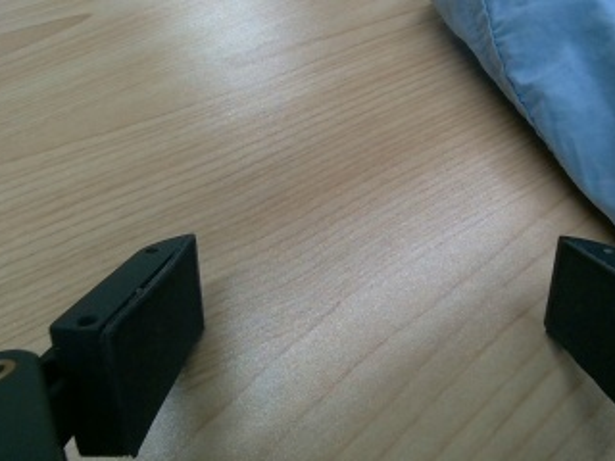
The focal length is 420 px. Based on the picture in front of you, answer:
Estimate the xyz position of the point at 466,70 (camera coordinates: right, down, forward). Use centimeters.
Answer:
(5.4, -5.4, 13.7)

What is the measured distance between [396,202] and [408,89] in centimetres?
4.4

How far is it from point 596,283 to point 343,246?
0.058 m

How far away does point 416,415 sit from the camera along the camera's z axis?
0.291ft

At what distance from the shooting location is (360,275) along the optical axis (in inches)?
4.15

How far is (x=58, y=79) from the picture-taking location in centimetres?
14.6

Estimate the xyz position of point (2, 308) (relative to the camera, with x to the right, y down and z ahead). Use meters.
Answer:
(-0.075, 0.019, 0.108)

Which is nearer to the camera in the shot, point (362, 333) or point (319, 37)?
point (362, 333)

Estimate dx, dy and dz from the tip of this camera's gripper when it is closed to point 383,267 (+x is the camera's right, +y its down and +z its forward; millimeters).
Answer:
(2, 2, -7)

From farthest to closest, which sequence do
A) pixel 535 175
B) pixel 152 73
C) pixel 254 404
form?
pixel 152 73 → pixel 535 175 → pixel 254 404

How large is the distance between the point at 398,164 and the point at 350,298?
0.044 m

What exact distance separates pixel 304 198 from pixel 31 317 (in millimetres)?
74

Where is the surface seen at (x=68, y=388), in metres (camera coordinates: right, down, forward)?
(-0.036, 0.024, 0.064)

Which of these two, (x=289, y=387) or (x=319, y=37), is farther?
(x=319, y=37)

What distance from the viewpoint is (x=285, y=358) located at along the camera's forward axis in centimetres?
9.7

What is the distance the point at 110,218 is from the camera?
0.390ft

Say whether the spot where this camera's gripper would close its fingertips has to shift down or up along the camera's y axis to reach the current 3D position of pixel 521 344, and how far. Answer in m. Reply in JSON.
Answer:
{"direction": "down", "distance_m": 0.019}

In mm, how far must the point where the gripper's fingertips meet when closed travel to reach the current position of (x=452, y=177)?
34

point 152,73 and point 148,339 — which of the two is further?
point 152,73

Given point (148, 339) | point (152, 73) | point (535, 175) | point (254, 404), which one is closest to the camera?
point (148, 339)

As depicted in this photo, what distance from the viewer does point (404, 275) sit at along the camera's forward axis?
105 mm

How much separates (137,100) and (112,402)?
10.4 centimetres

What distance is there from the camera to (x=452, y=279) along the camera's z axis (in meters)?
0.103

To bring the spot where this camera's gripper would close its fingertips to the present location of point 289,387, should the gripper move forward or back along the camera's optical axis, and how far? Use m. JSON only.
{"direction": "back", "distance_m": 0.018}

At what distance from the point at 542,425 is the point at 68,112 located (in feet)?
0.522

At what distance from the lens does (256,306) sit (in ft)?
0.341

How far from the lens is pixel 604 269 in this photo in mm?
68
